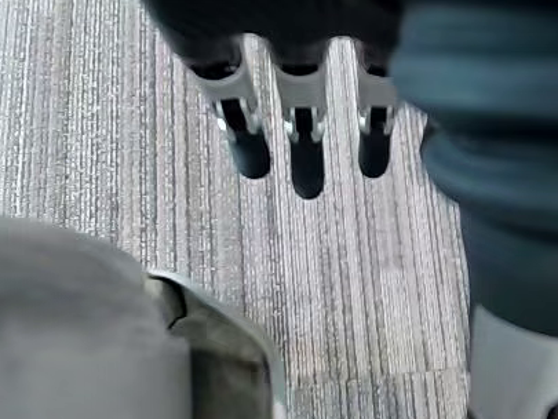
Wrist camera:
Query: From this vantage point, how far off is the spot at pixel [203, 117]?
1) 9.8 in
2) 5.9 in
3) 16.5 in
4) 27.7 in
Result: 3
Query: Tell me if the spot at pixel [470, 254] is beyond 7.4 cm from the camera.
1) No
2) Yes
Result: 1
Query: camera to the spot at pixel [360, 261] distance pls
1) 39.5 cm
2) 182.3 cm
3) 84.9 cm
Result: 1
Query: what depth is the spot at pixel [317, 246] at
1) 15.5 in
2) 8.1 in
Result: 1
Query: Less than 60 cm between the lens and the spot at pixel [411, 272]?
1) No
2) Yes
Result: 2
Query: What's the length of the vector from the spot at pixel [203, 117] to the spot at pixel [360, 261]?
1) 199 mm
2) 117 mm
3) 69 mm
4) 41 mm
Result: 1
